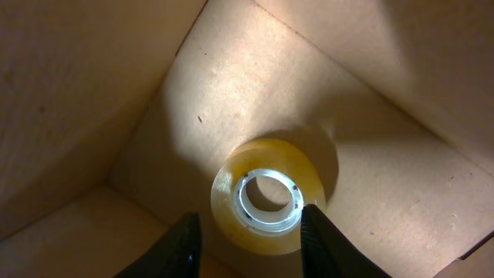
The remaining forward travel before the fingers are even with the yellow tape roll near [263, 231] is 0.8 in.
